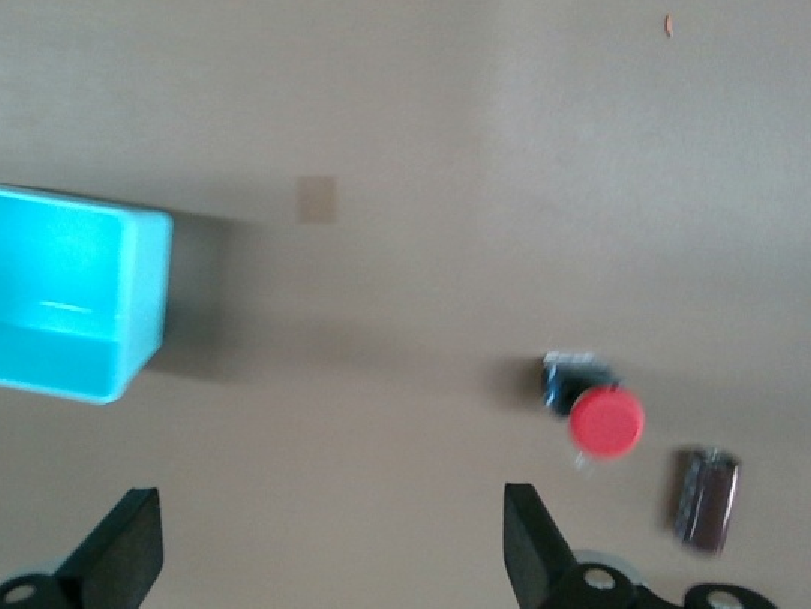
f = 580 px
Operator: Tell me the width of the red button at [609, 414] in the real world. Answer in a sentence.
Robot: The red button at [609, 414] is roughly 39 millimetres across.
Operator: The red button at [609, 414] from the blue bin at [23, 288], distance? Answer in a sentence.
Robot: The segment joining the red button at [609, 414] and the blue bin at [23, 288] has a length of 373 millimetres.
